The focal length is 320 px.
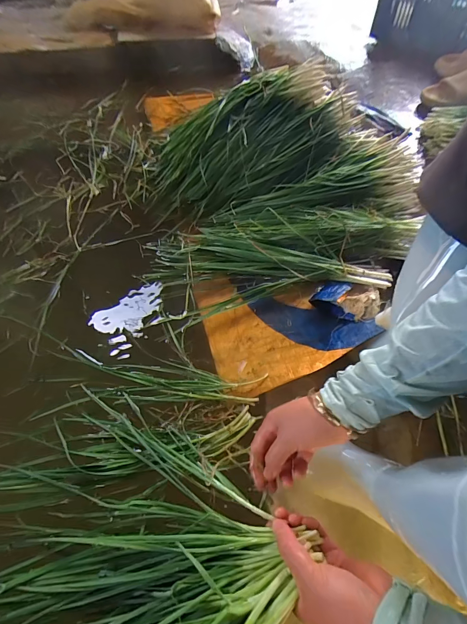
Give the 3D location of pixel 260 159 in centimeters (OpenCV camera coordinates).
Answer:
(5.7, -31.9, 67.4)

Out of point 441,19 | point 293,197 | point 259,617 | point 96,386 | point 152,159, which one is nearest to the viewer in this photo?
point 259,617

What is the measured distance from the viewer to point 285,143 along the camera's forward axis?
0.674 m

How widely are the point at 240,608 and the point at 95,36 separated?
1408 millimetres

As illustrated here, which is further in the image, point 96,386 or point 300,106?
point 300,106

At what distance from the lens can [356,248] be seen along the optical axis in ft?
2.005

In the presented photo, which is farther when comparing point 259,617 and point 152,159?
point 152,159

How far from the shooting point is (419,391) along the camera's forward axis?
30.0 centimetres

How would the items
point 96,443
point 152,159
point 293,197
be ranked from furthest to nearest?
point 152,159 → point 293,197 → point 96,443

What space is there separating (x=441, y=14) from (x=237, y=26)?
0.677 metres

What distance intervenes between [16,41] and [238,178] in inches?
36.50

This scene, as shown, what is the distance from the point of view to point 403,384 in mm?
303

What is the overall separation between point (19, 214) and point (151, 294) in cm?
37.2

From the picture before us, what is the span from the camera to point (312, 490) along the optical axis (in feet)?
1.425

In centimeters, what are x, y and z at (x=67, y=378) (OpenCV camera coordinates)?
(-25.1, 10.0, 48.9)

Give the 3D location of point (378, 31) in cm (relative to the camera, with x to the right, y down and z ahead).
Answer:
(48.4, -93.4, 107.5)

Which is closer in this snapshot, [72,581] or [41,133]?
[72,581]

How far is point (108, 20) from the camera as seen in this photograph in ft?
3.623

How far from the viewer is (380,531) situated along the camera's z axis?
425 millimetres

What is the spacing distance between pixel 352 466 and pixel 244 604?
0.201m

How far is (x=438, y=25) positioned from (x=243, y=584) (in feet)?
4.873

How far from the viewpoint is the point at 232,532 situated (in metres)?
0.344

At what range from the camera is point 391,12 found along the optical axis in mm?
1017
